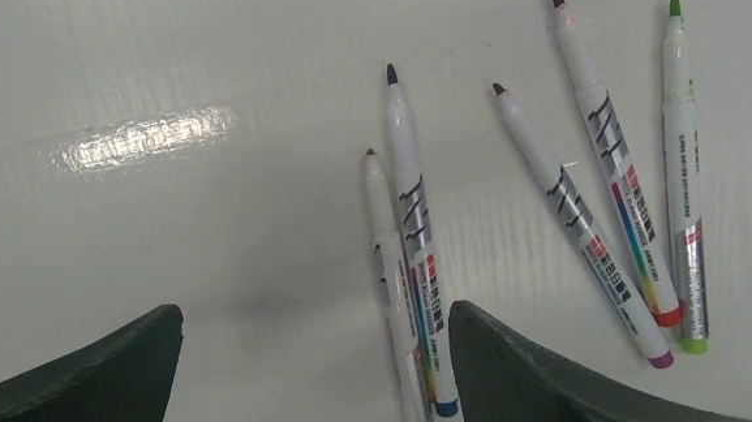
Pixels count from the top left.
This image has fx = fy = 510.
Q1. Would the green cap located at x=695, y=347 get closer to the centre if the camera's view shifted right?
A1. yes

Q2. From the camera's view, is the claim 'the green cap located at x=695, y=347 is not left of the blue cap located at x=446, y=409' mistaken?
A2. no

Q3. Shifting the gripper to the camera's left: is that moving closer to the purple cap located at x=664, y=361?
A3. no

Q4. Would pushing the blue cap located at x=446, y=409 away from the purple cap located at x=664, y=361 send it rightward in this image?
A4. no

